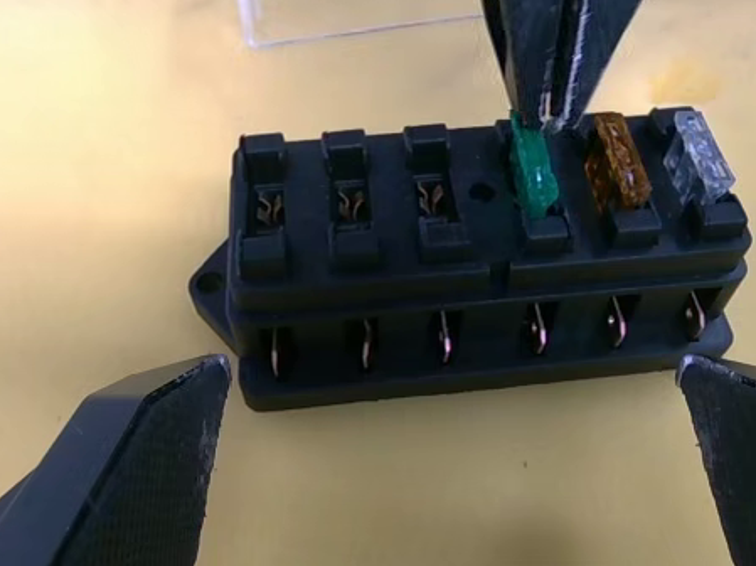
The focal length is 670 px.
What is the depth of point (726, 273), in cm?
13.1
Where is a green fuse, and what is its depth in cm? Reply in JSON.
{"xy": [532, 174], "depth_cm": 12.7}
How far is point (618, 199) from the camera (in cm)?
12.6
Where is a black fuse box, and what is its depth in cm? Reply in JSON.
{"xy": [383, 268], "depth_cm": 12.3}
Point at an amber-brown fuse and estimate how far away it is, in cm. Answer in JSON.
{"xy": [618, 179], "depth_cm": 12.6}
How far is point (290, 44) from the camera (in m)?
0.196
